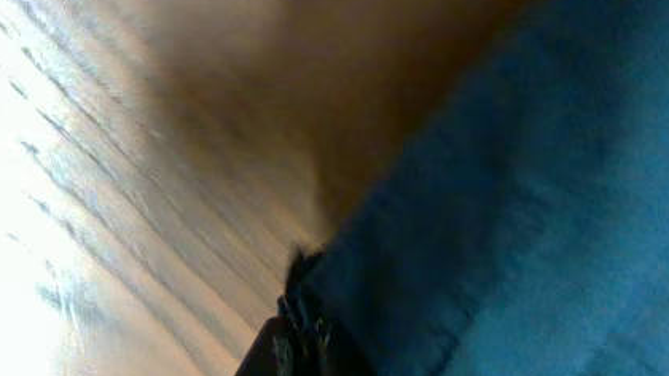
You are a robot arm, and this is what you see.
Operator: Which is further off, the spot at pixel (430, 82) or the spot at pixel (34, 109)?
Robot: the spot at pixel (430, 82)
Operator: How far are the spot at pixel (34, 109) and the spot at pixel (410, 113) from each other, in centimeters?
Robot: 9.2 cm
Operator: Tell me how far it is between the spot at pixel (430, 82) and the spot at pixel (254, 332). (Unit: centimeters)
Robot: 8.5 cm
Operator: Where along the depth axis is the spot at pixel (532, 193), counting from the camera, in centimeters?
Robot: 13.4 cm
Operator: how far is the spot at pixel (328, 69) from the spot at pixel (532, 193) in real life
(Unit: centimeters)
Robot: 6.0 cm
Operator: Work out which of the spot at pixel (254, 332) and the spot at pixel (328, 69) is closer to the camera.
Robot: the spot at pixel (328, 69)
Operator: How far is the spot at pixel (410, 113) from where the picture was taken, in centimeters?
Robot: 14.1 cm
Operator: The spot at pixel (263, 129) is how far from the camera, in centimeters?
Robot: 12.8 cm
